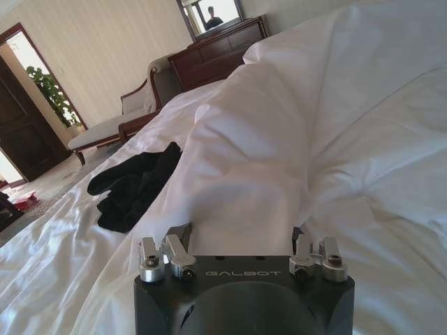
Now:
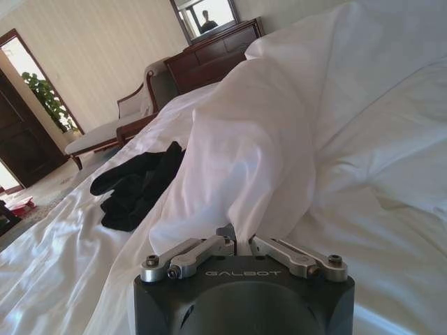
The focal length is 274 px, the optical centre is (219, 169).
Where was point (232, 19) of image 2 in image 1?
[237, 16]
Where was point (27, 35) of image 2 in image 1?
[32, 29]
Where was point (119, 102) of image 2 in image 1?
[122, 98]
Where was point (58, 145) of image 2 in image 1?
[61, 140]
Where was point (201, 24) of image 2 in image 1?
[206, 20]
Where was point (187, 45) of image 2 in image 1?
[191, 41]
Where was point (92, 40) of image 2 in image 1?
[96, 35]
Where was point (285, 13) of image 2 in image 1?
[290, 11]
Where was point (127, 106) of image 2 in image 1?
[130, 102]
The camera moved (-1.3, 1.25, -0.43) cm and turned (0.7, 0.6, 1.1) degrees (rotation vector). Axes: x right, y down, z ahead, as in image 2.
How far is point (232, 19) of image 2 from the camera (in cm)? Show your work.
Match in image 1: (237, 16)
Lens distortion: small
Without the rotation = (237, 16) rotated by (-0.7, -0.6, -1.1) degrees = (231, 20)
Parallax in x = 231 - 232 = -1 px, too small to triangulate
Estimated depth ~ 322.6 cm
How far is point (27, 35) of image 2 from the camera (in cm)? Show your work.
Match in image 1: (32, 29)
Lens distortion: small
Without the rotation = (32, 29) rotated by (-0.7, -0.6, -1.1) degrees = (26, 36)
Parallax in x = 26 - 27 = -1 px, too small to triangulate
Estimated depth ~ 388.6 cm
